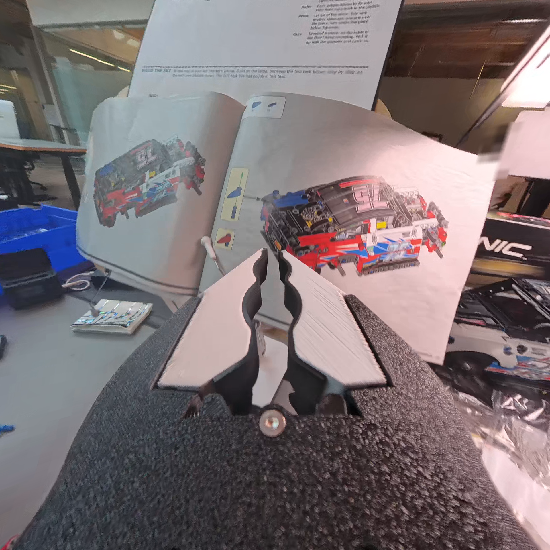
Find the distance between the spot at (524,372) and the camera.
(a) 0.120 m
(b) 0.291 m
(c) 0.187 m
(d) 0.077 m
b
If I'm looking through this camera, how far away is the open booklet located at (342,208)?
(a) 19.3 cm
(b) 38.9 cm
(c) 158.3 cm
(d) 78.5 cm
a
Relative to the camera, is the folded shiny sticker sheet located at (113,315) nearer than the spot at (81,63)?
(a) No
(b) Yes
b
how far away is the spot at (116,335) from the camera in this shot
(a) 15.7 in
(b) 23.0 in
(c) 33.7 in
a
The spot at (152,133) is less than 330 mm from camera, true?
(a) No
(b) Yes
b
